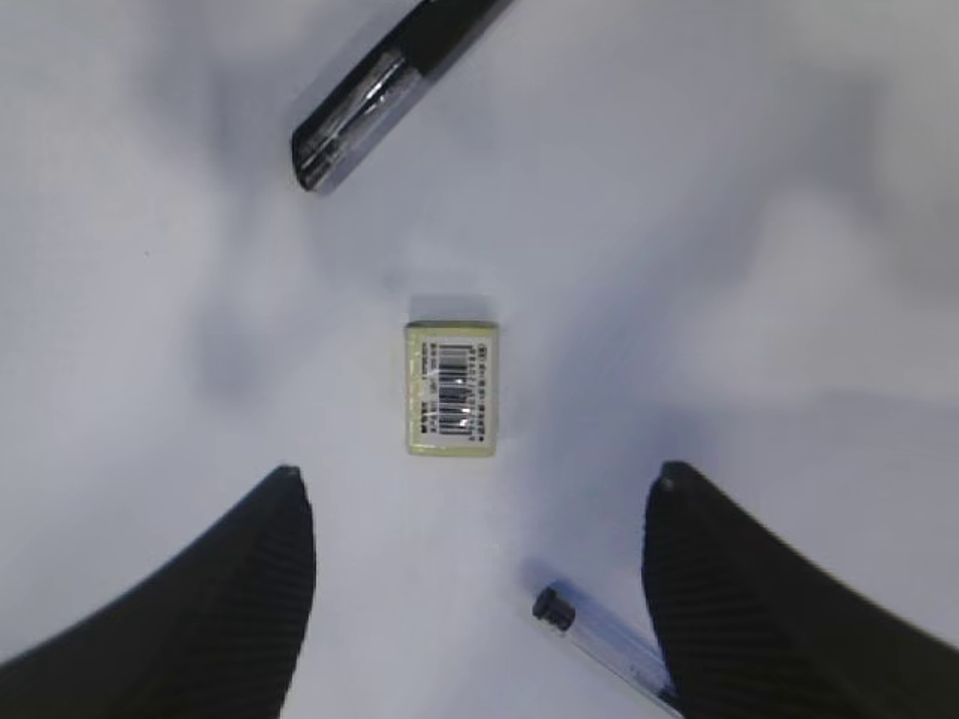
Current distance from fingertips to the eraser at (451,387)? Approx. 54mm.
